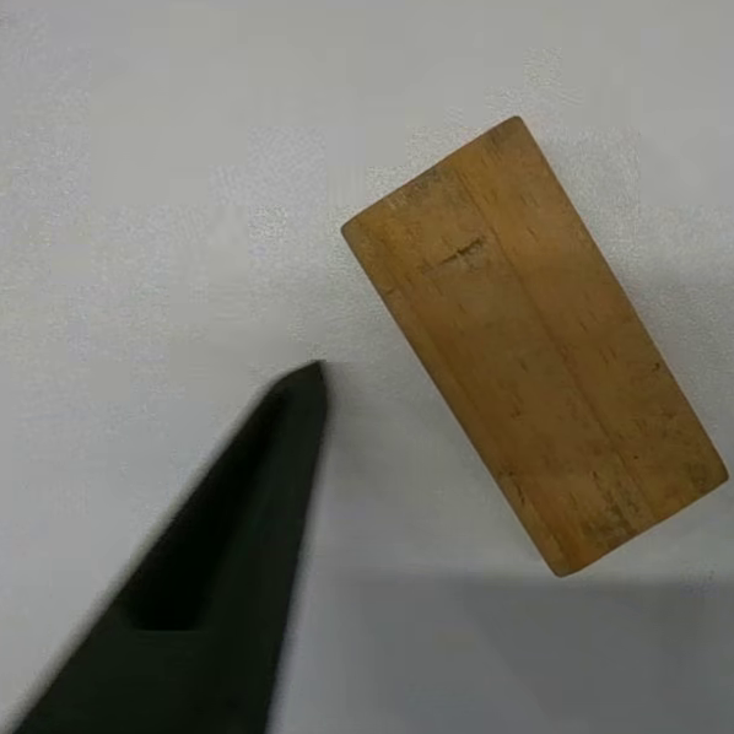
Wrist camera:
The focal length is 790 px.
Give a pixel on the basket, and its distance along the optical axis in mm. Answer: I can't spot any basket.
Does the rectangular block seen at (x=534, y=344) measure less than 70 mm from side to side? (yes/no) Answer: Yes
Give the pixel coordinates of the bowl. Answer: This image doesn't seem to have a bowl in it.
